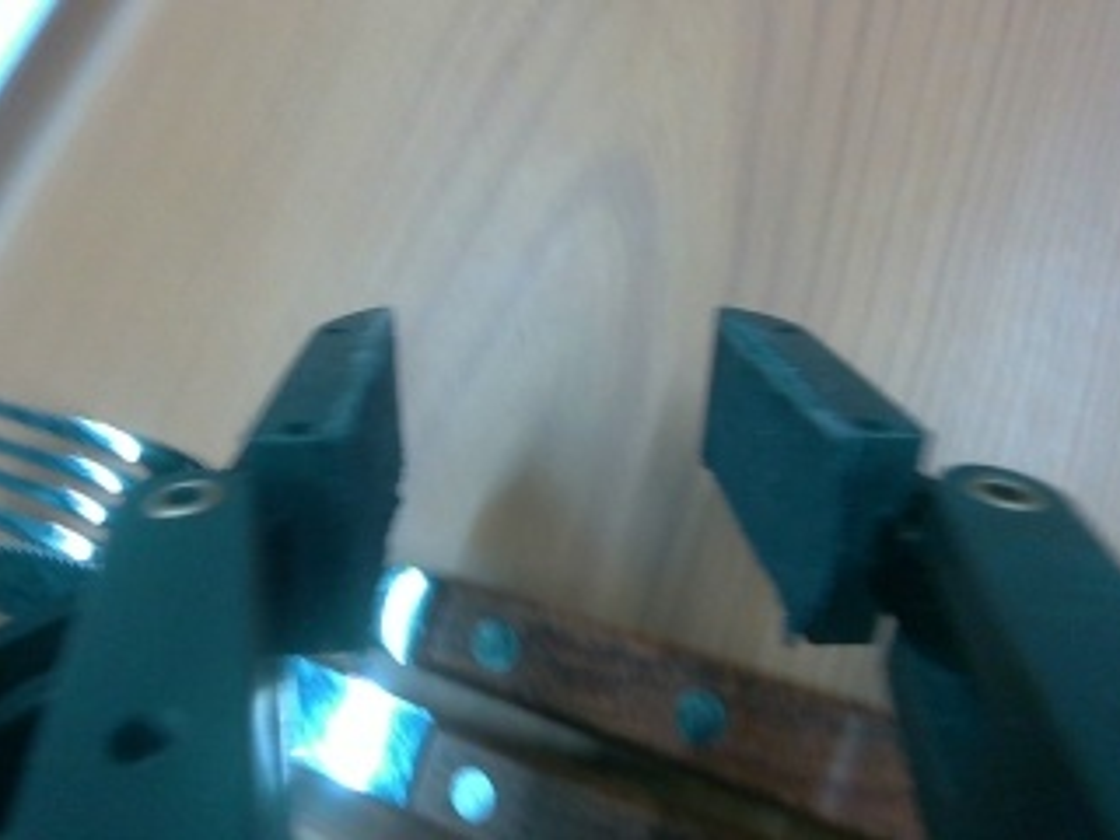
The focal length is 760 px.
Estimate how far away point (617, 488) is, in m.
0.114
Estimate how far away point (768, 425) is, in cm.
8.5
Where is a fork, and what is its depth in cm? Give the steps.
Location: (96, 460)
Edges: (5, 532), (44, 416)
Span in the image = √((44 − 5)² + (532 − 416)²) = 122 px
Actual span ≈ 2.2 cm
Distance from the camera = focal length × actual span ÷ span in the image = 760 × 2.2 ÷ 122 = 13.7 cm
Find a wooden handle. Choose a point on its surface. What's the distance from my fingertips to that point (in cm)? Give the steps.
Where the fingertips would meet: pixel (548, 387), depth ≈ 10.8 cm
Wooden handle: pixel (796, 743), depth ≈ 8.7 cm
Ahead = object depth − fingertip depth = 8.7 − 10.8 = -2.1 cm
Right of the fingertips ≈ 2.8 cm
Down from the fingertips ≈ 4.2 cm
Distance = √(ahead² + right² + down²) = √((-2.1)² + 2.8² + 4.2²) = 5.5 cm
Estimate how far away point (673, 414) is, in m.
0.116
